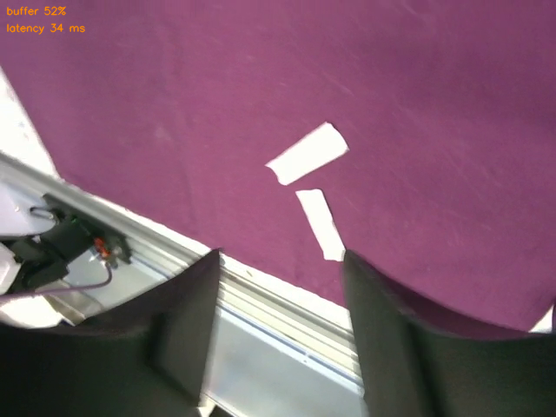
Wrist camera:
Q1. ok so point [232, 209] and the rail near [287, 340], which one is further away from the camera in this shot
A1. the rail near [287, 340]

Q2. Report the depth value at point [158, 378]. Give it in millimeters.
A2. 73 millimeters

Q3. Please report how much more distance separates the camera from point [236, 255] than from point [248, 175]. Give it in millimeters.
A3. 89 millimeters

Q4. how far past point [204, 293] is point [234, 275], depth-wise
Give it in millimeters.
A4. 320 millimeters

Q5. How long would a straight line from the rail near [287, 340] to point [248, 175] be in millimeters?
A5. 258 millimeters

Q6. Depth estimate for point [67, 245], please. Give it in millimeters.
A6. 534 millimeters

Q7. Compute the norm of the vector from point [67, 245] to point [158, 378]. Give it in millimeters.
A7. 559 millimeters

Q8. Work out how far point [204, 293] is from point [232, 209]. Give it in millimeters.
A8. 234 millimeters

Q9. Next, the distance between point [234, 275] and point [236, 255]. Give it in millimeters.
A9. 52 millimeters

